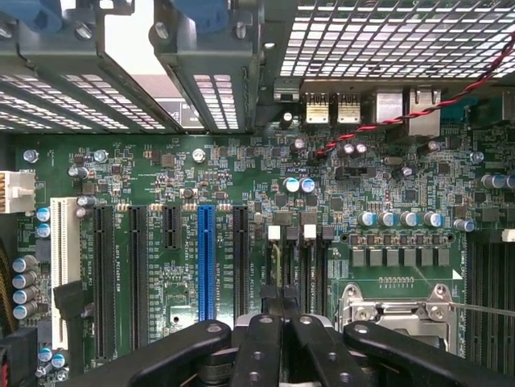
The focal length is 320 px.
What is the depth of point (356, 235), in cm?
19.2
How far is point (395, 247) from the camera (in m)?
0.193
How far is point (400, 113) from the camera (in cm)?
16.5
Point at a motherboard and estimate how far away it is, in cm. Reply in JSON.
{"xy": [174, 226], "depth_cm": 18.4}
